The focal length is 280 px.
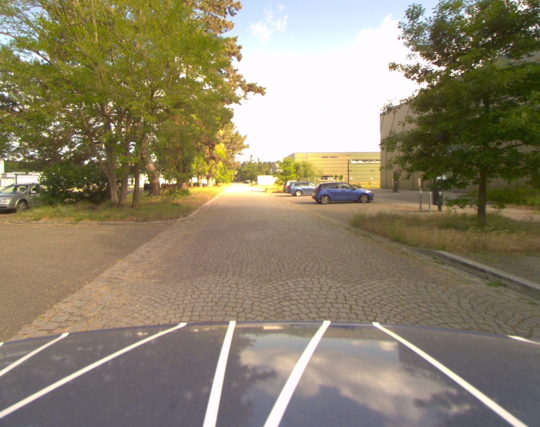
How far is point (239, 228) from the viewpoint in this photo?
9.69 metres

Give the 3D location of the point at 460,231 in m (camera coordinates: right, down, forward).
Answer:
(5.33, 0.45, 8.95)

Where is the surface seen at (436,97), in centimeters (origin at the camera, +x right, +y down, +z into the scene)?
(430, -309, 772)

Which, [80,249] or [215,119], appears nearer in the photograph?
[80,249]

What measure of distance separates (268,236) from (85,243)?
17.0 feet

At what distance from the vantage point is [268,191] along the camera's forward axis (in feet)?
127

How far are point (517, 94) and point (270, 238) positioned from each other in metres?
6.95

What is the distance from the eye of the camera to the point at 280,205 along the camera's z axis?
61.4ft

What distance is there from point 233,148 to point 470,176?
3834 cm

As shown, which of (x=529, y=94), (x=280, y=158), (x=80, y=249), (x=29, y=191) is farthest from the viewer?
(x=280, y=158)

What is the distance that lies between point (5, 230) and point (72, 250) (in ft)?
17.1

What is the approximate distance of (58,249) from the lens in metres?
6.47

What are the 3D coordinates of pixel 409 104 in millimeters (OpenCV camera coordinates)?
(3744, -2995, 7935)

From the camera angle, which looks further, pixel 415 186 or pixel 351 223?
pixel 415 186

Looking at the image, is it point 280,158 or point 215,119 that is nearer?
point 215,119

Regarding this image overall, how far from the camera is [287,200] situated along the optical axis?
24886 millimetres

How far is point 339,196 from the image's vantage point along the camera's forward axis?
63.7 ft

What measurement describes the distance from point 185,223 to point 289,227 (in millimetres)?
4300

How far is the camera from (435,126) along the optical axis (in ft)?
26.7

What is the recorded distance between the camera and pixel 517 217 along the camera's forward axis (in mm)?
12827

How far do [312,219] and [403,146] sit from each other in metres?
5.21

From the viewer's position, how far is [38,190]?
12.0 meters

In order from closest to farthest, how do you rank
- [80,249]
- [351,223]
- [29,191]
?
[80,249] < [351,223] < [29,191]
